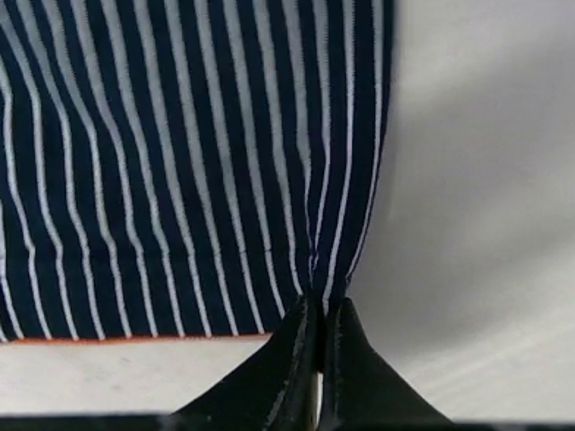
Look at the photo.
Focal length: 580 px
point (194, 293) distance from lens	16.0 cm
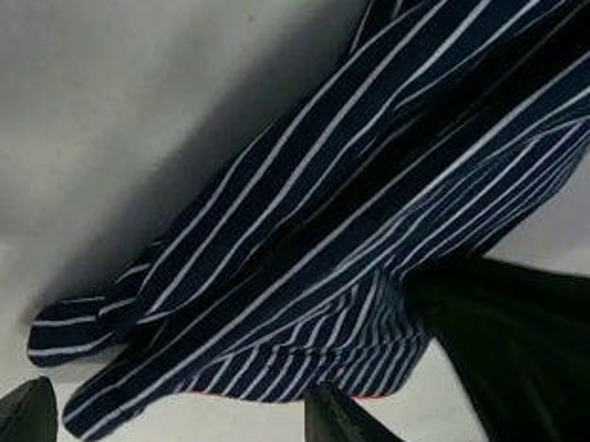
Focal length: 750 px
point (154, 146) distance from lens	16.4 cm
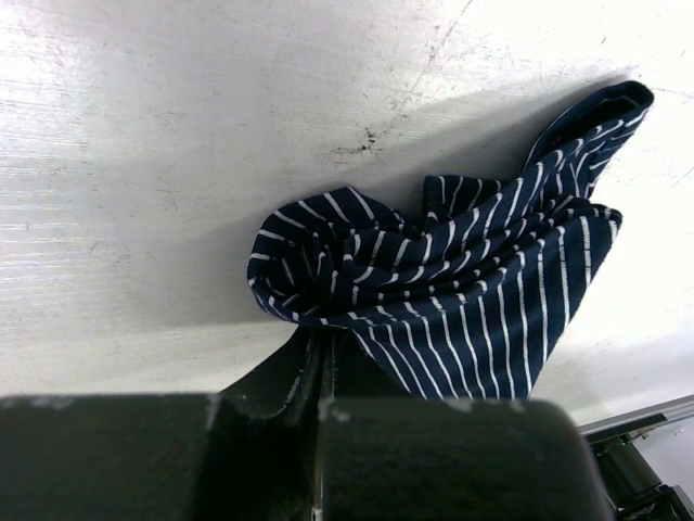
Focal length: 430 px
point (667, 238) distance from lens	19.8 cm
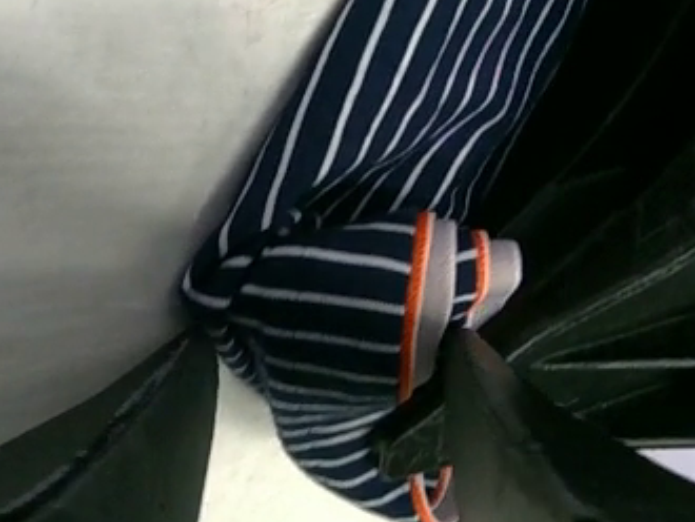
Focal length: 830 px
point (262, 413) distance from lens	19.0 cm
